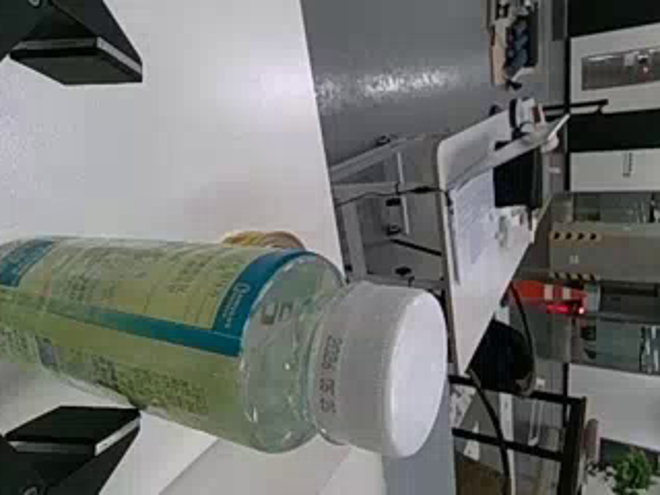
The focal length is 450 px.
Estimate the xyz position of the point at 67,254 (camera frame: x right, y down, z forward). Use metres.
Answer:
(-0.095, 0.003, 0.167)

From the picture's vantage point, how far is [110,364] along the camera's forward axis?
136mm

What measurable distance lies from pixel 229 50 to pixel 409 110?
2528mm

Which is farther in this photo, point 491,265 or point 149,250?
point 491,265

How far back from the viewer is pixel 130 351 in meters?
0.131

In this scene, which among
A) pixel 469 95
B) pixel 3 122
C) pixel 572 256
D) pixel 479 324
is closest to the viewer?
pixel 3 122

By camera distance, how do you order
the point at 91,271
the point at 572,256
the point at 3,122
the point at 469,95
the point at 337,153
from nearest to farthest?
the point at 91,271 → the point at 3,122 → the point at 337,153 → the point at 469,95 → the point at 572,256

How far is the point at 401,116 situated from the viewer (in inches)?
100.36

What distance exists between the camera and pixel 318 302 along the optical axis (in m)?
0.126

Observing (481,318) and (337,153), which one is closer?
(481,318)

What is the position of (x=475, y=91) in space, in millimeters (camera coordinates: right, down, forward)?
(1281, -1370, 3834)

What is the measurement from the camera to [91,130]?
22.2cm

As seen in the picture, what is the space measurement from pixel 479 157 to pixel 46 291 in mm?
1193

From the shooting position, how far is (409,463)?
48.9cm

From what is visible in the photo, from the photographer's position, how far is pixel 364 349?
0.358 feet

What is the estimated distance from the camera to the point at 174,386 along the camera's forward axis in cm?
12.4

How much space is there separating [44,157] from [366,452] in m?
0.409

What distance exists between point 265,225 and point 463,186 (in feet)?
2.660

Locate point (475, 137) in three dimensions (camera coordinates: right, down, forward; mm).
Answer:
(393, -297, 1177)

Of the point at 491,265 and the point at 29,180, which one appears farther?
the point at 491,265

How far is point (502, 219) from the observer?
4.664 feet

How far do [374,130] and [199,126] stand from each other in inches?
82.13

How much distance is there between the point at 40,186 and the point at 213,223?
0.102 meters
